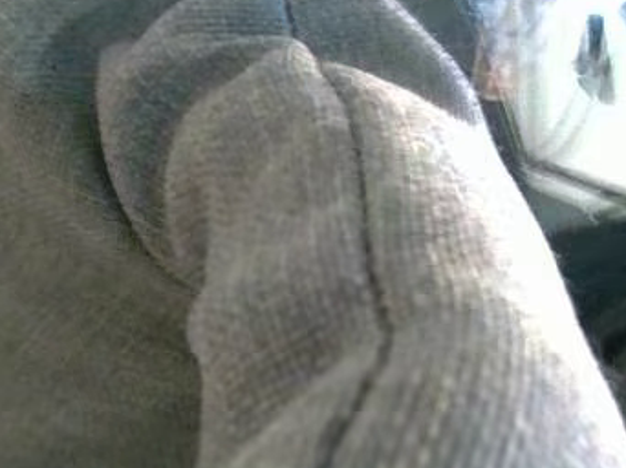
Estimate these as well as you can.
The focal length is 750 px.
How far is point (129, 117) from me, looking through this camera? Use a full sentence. In this image, the depth of point (129, 117) is roughly 80 millimetres.
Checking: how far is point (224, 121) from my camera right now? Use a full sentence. Relative to the camera, point (224, 121) sits at a depth of 71 millimetres.
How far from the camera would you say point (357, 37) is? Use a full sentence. Measured from the camera, point (357, 37) is 84 millimetres away.
